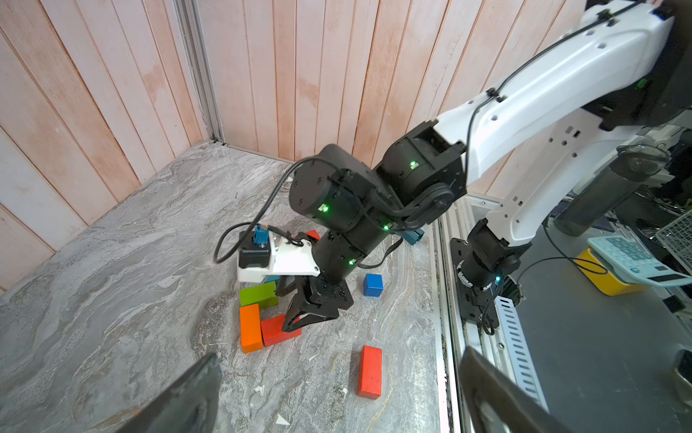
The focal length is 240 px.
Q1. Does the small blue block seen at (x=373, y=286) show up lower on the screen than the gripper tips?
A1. no

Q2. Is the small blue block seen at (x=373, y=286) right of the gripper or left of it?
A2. right

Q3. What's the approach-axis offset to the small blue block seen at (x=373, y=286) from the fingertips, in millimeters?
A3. roughly 286 mm

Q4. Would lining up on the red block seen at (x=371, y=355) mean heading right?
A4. yes

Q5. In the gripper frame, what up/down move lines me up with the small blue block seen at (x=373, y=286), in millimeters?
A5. down 214 mm

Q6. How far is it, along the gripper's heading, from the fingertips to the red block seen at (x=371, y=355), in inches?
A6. roughly 7.0 in

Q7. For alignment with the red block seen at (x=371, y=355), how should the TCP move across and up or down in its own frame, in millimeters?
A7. right 48 mm, down 246 mm

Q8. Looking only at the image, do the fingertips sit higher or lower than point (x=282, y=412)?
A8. higher

